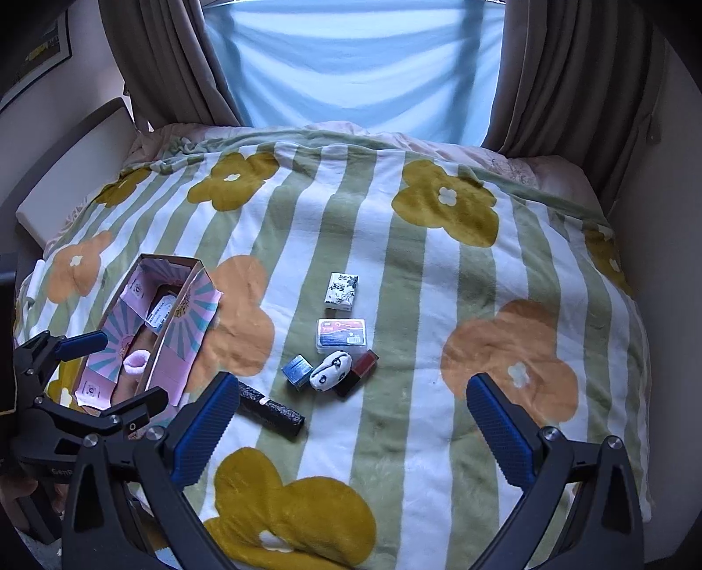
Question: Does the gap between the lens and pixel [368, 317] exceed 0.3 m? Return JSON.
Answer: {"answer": true}

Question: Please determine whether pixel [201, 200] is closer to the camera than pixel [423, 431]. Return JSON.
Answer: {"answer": false}

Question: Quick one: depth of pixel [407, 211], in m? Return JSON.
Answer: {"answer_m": 0.528}

